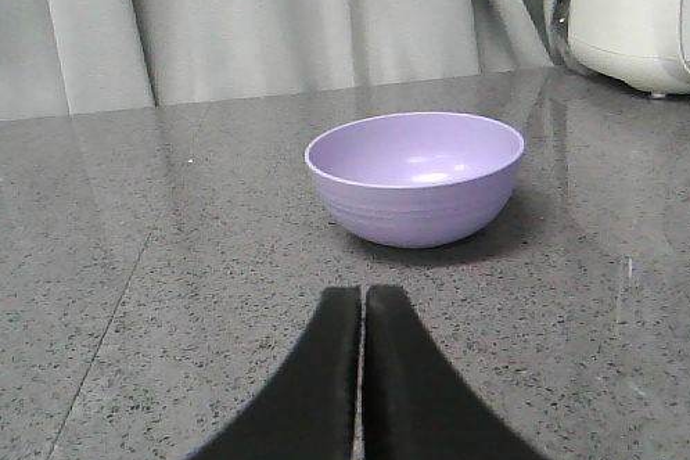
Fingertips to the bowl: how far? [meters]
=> 0.357 m
